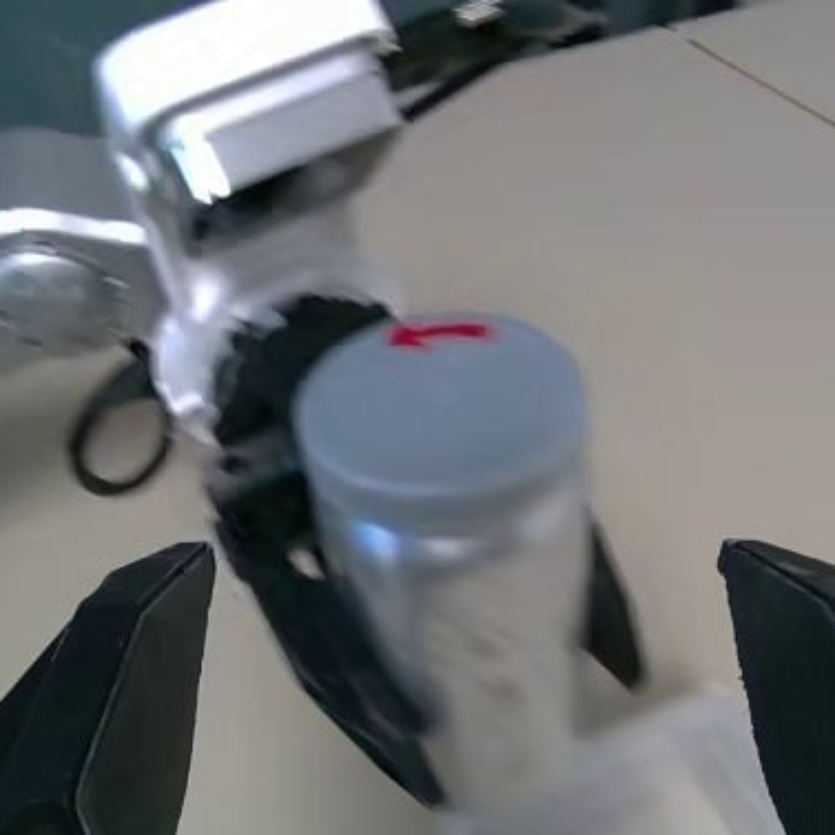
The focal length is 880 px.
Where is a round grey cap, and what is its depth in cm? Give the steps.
Location: (437, 417)
Edge pixels: (297, 442), (583, 392)
Size in the image = sqrt((583 - 297)^2 + (442 - 392)^2) = 290 px
True size ≈ 4.6 cm
Distance from the camera = focal length * true size / size in the image = 880 * 4.6 / 290 = 14.0 cm
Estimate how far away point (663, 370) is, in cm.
42.8
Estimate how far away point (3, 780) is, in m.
0.078
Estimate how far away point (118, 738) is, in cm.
8.7
